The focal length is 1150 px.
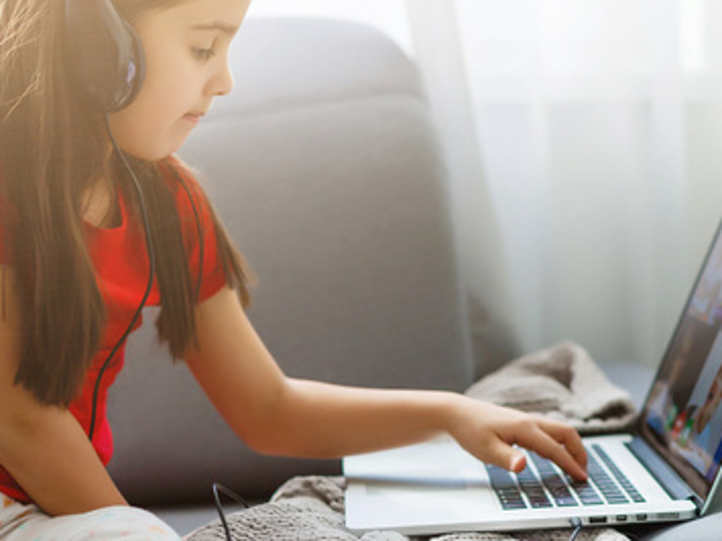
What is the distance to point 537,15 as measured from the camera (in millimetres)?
1489

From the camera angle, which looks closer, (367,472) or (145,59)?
(145,59)

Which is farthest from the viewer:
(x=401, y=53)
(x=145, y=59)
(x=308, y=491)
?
(x=401, y=53)

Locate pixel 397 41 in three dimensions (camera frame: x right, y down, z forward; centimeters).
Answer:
(5, -30, 149)

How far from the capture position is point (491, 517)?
952 mm

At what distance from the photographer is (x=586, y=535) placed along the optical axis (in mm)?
949

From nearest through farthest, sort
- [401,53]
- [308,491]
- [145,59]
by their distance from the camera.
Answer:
[145,59] < [308,491] < [401,53]

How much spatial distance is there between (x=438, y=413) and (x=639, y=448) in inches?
8.8

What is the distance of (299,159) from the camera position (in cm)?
134

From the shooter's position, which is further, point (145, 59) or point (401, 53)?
point (401, 53)

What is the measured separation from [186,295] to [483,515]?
1.11 feet

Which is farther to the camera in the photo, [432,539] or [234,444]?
[234,444]

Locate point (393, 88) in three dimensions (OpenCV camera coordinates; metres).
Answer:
(0.04, -0.22, 1.41)

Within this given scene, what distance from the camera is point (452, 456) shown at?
1.16 metres

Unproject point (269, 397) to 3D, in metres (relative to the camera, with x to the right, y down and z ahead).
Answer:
(-0.09, 0.12, 1.12)

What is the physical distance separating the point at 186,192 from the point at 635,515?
495mm

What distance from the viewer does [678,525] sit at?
3.08 feet

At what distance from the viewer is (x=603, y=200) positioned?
1.55 metres

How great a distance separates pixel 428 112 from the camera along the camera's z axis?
1.41 m

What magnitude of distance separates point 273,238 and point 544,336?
0.44 metres

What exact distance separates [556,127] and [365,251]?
369mm

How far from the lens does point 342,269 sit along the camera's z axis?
4.33ft

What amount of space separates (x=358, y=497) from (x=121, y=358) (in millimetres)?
258
